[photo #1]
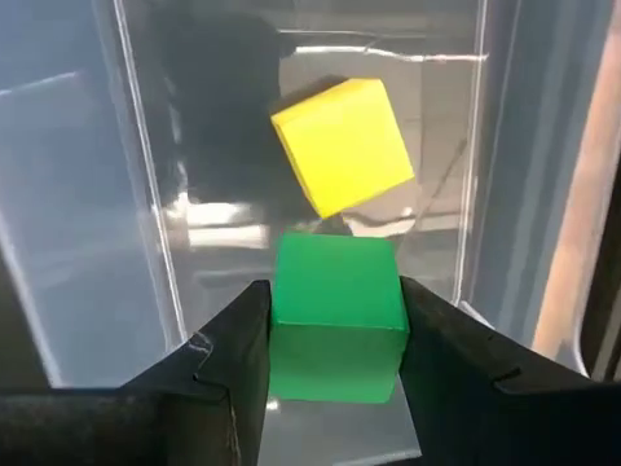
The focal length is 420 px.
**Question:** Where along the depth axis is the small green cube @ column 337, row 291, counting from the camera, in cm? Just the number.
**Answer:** 9.4

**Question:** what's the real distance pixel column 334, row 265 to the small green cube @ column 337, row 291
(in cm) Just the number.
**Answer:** 0.8

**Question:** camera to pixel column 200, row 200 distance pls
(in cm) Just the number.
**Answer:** 16.5

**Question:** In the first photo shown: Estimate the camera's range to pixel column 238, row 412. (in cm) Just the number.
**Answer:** 6.5

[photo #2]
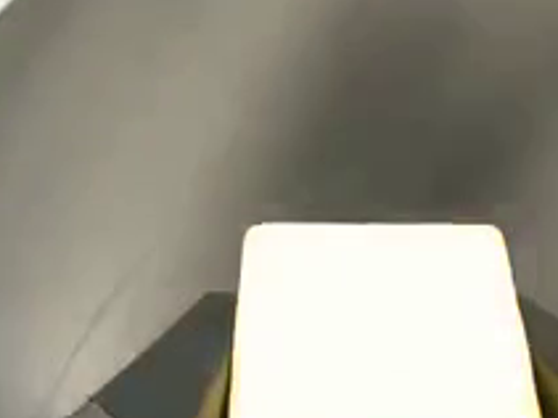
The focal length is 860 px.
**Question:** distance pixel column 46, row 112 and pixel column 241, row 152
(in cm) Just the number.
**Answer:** 6.2

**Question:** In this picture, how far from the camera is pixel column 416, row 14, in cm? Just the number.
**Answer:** 32.6

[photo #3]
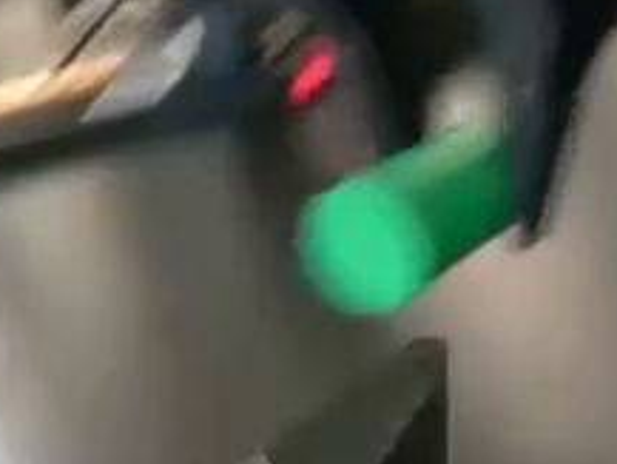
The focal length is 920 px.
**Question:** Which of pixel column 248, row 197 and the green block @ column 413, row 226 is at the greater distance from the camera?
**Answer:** pixel column 248, row 197

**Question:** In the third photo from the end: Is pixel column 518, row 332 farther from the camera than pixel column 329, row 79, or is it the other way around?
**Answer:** pixel column 518, row 332

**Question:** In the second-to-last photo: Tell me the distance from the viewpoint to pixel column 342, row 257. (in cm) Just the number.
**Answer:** 9.3

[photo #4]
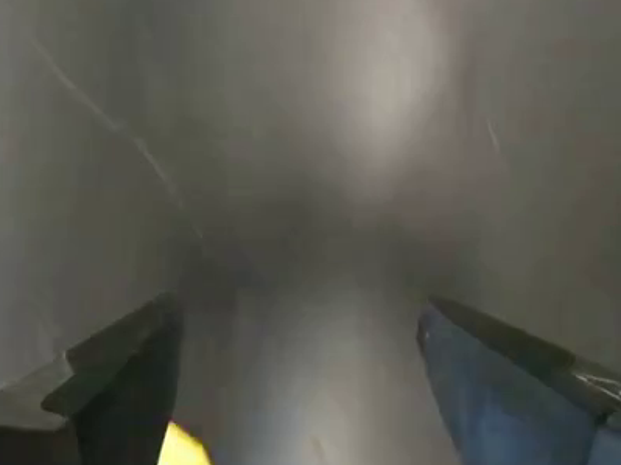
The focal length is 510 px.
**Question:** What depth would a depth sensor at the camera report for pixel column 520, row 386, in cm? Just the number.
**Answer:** 7.5

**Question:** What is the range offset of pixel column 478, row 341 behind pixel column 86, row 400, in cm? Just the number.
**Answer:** 2.6

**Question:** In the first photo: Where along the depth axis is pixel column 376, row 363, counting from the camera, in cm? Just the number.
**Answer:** 9.2

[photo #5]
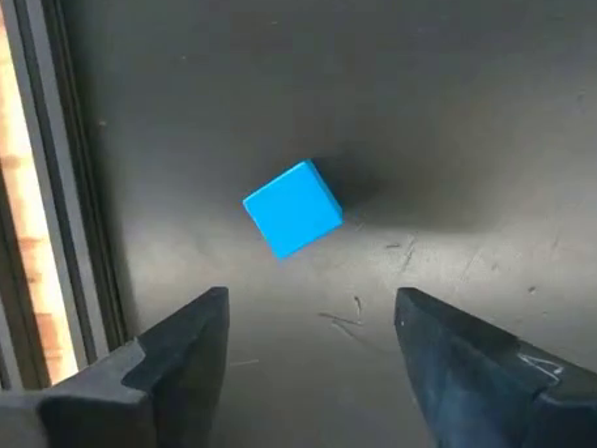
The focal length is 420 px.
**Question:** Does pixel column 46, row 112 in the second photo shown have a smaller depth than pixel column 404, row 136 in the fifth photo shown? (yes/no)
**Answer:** no

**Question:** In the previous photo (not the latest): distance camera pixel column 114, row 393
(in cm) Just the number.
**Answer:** 6.6

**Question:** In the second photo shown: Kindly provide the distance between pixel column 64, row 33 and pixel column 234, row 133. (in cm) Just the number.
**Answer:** 6.0

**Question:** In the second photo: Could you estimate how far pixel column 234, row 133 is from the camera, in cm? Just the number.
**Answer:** 27.2

